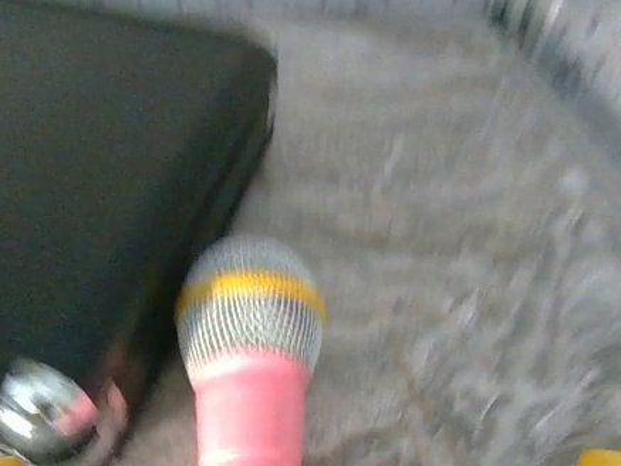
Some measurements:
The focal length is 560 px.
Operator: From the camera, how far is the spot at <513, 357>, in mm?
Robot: 225
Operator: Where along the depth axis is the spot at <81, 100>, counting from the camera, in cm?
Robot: 20.8
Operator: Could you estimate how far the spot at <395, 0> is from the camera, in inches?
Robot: 18.7
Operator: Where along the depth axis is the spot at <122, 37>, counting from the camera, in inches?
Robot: 9.6
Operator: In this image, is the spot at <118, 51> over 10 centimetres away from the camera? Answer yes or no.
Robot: Yes.
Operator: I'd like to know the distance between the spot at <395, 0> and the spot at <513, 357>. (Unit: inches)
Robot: 13.8
